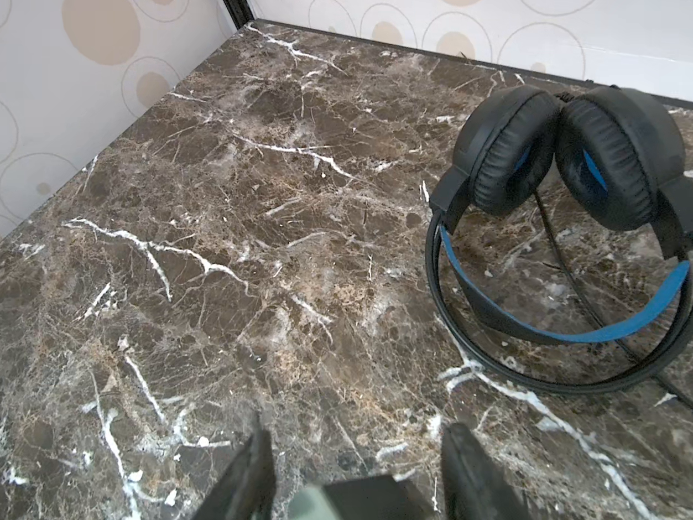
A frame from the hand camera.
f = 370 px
> distance camera the spot located at [381, 508]
Give it in cm. Leave out the unit.
8.4
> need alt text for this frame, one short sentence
A black and blue headset lies on a brown marble-patterned surface, with dark gripper fingers at the bottom edge.
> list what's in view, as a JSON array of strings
["black and blue headset", "headset cable", "brown marble-patterned surface", "white wall with beige circle pattern", "dark gripper fingers", "blurry dark object with pale greenish-grey side"]
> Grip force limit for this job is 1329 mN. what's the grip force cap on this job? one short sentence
The grip force limit is 1329 mN.
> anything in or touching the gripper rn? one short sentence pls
There's a blurry dark object with a pale greenish-grey side between the fingers, but it's not clear if it's being held or is part of the gripper.
> From this vantage point, how far off is the point at [390, 192]? Give it in cm. Leave out the unit.
38.2
